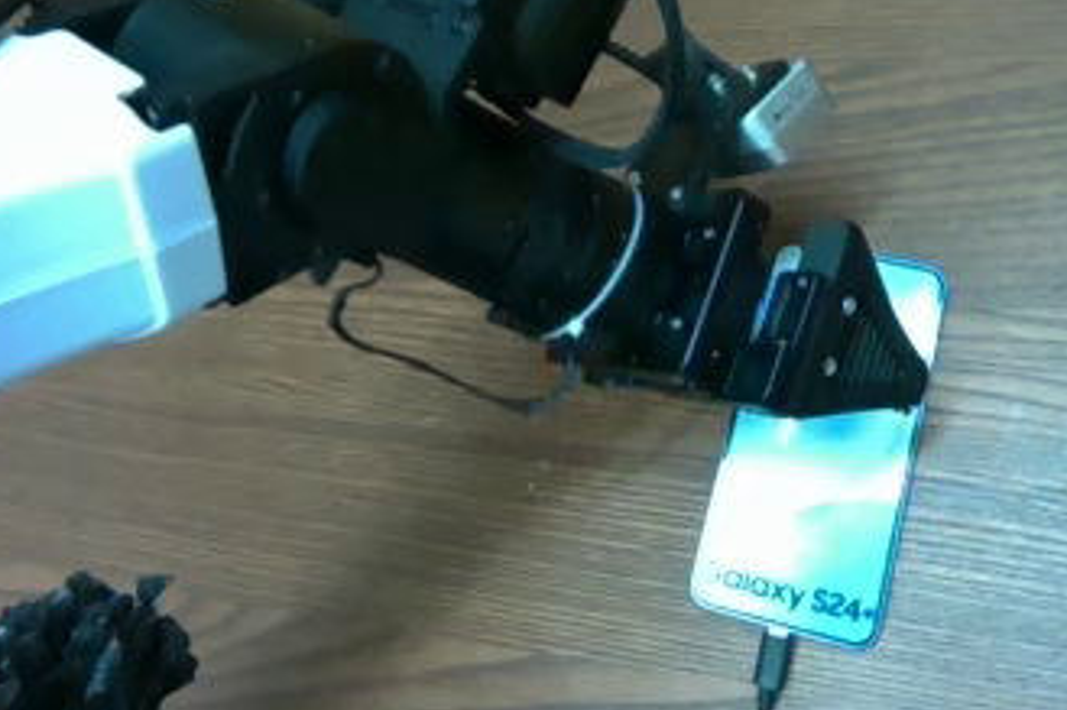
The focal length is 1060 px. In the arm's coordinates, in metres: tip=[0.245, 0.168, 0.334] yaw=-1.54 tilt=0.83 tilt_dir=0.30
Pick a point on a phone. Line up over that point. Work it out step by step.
Phone: pixel (809, 481)
Going straight down, the gripper lands at: (928, 654)
Gap right in the picture ≈ -0.043 m
Gap up in the picture ≈ 0.068 m
Picture right, in the arm's axes = (cos(yaw), sin(yaw)) = (cos(-1.54), sin(-1.54)) = (0.031, -1.000)
Picture up, in the arm's axes = (-sin(yaw), cos(yaw)) = (1.000, 0.031)
Move = gap right × picture right + gap up × picture up = -0.043 × (0.031, -1.000) + 0.068 × (1.000, 0.031) = (0.067, 0.045) m
Target = tip + move = (0.245, 0.168) + (0.067, 0.045) = (0.312, 0.213) m
Distance to move = √(0.067² + 0.045²) = 0.081 m
Already lined up (within 0.02 m)? 0.081 ≥ 0.02, so no
